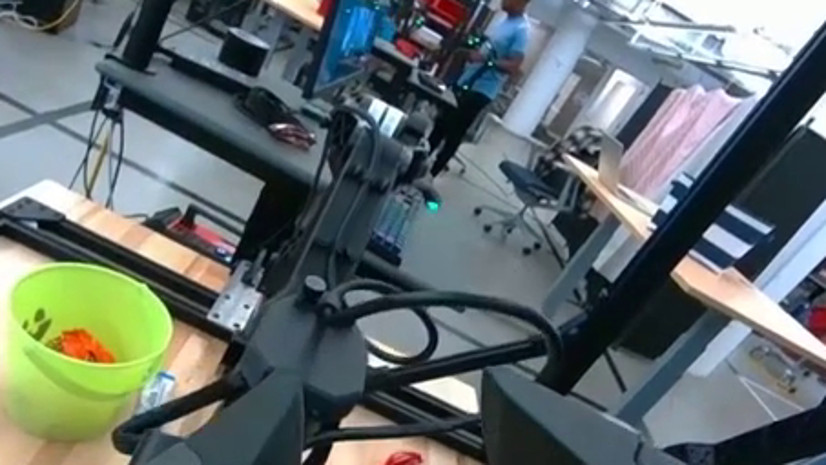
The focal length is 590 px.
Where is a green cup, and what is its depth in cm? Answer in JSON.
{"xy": [66, 392], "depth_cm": 50.2}
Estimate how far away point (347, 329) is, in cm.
33.1
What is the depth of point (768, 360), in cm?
475.5
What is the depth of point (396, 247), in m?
1.11
